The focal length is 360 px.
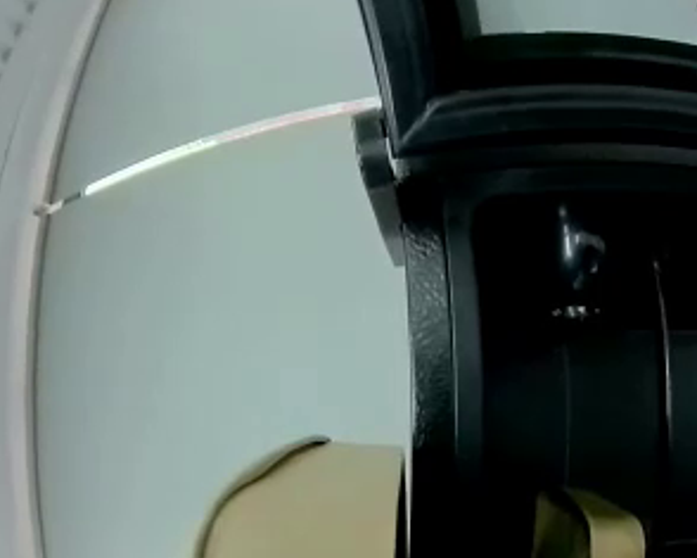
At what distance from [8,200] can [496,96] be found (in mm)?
1900

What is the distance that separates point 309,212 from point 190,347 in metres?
0.52

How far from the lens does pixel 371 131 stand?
165 mm

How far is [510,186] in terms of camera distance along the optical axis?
0.18 meters

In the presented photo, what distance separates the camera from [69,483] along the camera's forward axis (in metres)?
0.92

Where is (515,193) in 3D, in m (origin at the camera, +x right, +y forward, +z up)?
(0.083, 0.184, 0.045)

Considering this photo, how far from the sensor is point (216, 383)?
0.92 m

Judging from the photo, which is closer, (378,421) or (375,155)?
(375,155)

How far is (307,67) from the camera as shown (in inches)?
47.84

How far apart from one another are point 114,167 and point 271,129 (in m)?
0.68

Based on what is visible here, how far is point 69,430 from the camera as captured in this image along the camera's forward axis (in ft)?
3.22

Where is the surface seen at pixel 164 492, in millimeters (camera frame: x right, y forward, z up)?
(-546, 841, -616)

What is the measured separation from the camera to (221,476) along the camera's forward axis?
82.9cm

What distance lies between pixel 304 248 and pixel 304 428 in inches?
18.98

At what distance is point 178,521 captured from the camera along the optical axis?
803 mm

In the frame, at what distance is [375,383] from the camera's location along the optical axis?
0.84 metres

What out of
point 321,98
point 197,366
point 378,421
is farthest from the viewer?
point 321,98

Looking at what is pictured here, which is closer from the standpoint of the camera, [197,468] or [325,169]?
[197,468]

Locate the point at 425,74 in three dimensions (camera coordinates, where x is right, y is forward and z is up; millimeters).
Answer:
(29, 135, 76)

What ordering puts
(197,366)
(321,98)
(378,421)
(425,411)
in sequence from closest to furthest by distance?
(425,411) → (378,421) → (197,366) → (321,98)

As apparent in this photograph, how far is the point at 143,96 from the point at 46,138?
560 mm

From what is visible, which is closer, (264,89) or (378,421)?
(378,421)

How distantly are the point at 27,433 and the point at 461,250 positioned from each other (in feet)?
5.51
